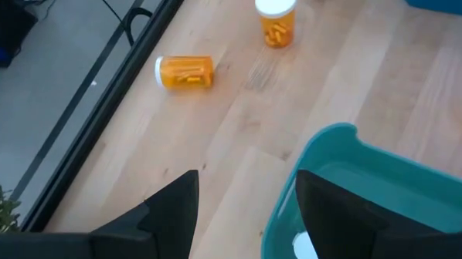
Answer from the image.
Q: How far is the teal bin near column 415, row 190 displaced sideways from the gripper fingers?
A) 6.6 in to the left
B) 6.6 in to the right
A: B) 6.6 in to the right
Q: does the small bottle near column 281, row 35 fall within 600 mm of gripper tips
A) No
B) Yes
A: B) Yes
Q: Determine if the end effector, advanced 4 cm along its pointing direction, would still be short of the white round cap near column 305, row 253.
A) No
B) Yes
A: B) Yes
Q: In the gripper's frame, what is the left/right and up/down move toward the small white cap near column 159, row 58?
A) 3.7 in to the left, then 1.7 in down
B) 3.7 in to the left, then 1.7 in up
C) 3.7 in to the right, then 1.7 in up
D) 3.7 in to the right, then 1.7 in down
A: B) 3.7 in to the left, then 1.7 in up
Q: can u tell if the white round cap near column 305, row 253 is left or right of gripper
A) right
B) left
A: A) right
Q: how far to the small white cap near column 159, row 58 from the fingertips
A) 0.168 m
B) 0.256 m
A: B) 0.256 m
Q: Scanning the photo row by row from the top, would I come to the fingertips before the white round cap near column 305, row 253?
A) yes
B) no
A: A) yes
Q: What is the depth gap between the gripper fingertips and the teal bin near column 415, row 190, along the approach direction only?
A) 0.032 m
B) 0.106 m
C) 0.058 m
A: B) 0.106 m
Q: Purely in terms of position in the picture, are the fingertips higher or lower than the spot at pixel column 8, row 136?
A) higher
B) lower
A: B) lower
